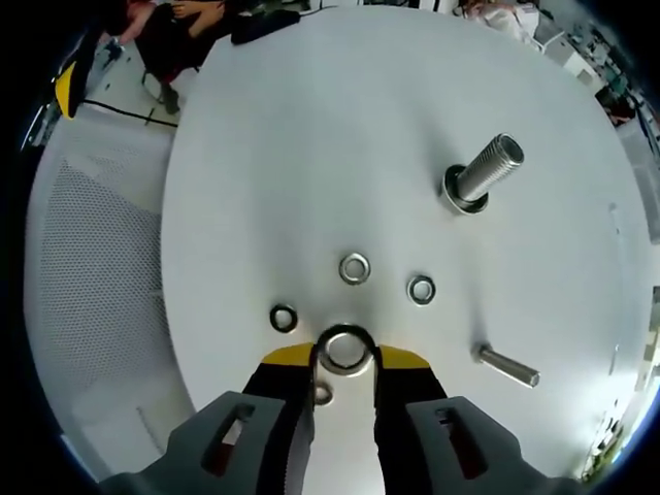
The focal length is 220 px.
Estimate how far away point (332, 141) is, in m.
0.143
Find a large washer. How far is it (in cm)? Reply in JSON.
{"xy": [345, 330], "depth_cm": 12.2}
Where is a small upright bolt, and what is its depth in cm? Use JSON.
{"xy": [507, 366], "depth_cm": 7.9}
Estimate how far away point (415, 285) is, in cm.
12.6
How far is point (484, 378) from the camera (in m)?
0.112
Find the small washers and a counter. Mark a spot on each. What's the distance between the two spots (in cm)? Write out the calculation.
Small washers: at (354, 267), depth ≈ 13.0 cm
Counter: at (310, 123), depth ≈ 14.8 cm
Offset across the image ≈ 11.3 cm
Depth offset = 14.8 − 13.0 = 1.8 cm
Distance = √(offset across the image² + depth offset²) = √(11.3² + 1.8²) = 11.4 cm
